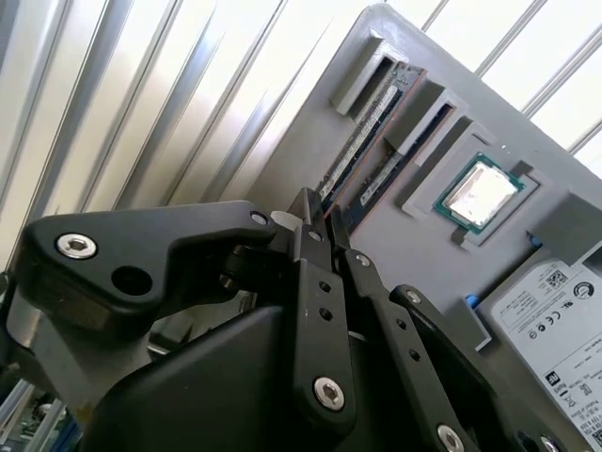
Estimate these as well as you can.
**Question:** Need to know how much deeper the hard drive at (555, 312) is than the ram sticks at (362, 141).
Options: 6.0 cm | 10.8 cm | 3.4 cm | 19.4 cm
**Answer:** 6.0 cm

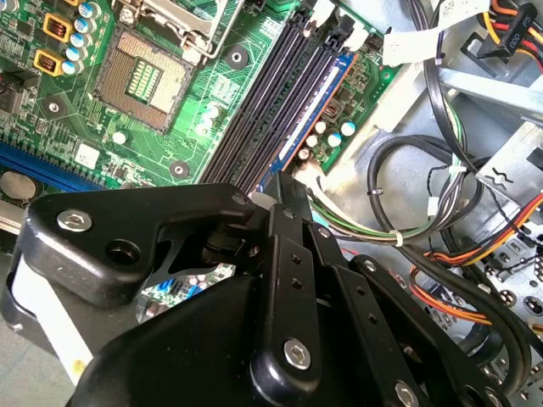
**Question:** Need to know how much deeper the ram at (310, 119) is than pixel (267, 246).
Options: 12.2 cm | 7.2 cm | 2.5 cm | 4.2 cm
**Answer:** 7.2 cm

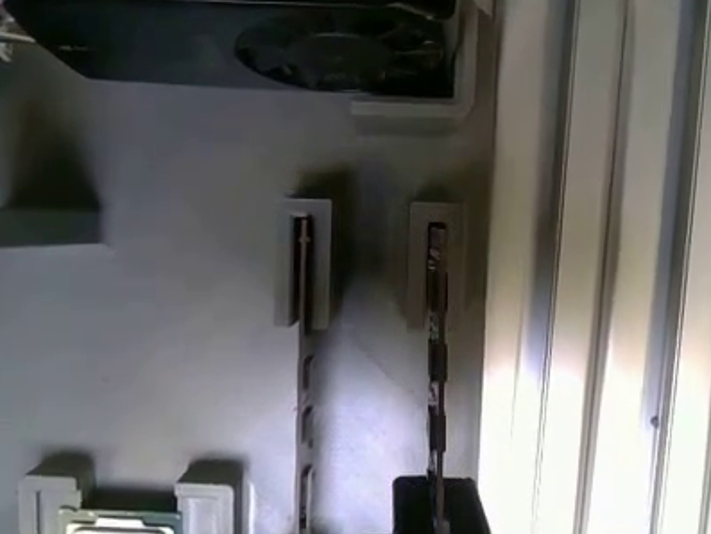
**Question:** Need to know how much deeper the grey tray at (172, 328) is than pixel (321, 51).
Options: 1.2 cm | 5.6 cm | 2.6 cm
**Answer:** 5.6 cm

